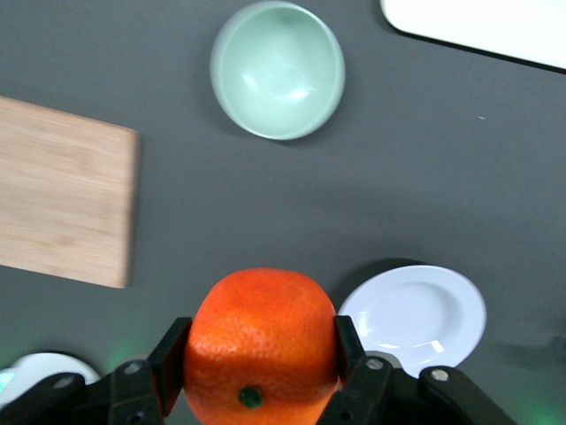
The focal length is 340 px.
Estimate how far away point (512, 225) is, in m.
0.48
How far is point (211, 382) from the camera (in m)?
0.12
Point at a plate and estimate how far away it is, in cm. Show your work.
Pixel: (419, 314)
Opposite edges: (373, 350), (470, 280)
Span in pixels = √((470 - 373)² + (350 - 280)²) = 120 px
True span ≈ 19.1 cm
Distance = focal length × true span / span in pixels = 340 × 19.1 / 120 = 54.1 cm
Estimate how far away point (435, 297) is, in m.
0.52
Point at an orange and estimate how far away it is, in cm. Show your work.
Pixel: (260, 365)
Opposite edges: (186, 346), (335, 346)
Span in pixels = 335 - 186 = 149 px
True span ≈ 5.9 cm
Distance = focal length × true span / span in pixels = 340 × 5.9 / 149 = 13.5 cm
